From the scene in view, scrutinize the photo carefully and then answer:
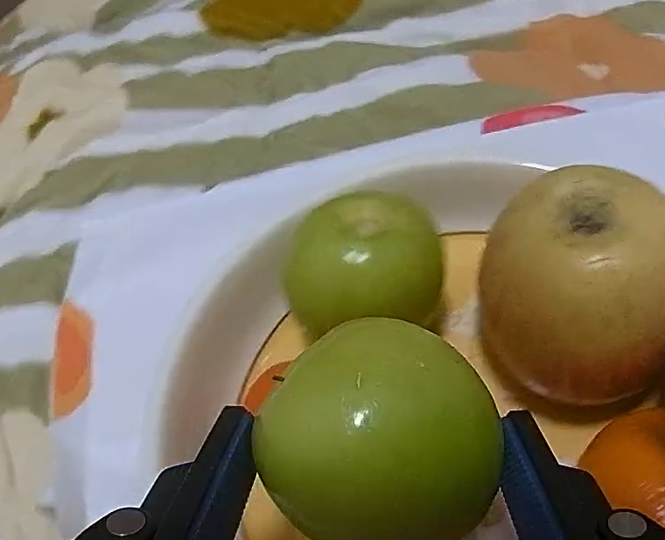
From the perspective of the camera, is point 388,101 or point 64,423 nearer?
point 64,423

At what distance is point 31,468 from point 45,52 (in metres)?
0.652

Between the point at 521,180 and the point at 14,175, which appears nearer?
the point at 521,180

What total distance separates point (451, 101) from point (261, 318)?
427mm

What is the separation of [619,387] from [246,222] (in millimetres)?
173

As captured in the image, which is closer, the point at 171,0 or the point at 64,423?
the point at 64,423

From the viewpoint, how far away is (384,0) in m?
0.661

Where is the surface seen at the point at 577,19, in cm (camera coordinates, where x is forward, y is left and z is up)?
(60.9, -31.9, 33.8)

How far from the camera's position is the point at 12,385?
43.8 cm

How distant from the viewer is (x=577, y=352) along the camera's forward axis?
0.129m

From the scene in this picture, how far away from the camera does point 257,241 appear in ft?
0.605

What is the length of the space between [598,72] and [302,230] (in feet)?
1.797

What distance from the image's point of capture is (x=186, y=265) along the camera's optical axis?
23.0 centimetres

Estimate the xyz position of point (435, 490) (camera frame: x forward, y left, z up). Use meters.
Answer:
(0.089, -0.018, -0.039)

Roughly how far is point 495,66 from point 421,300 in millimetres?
507

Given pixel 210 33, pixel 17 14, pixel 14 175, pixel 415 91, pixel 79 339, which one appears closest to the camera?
pixel 79 339

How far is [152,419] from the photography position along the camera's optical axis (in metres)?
0.149

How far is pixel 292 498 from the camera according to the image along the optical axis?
93mm

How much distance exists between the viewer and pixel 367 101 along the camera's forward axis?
0.570 metres

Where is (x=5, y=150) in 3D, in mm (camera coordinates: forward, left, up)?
(641, 459, 167)

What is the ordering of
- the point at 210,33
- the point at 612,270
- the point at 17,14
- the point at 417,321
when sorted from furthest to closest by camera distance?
the point at 17,14, the point at 210,33, the point at 417,321, the point at 612,270

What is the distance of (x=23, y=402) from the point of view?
0.426m

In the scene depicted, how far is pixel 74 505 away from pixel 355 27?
2.175ft
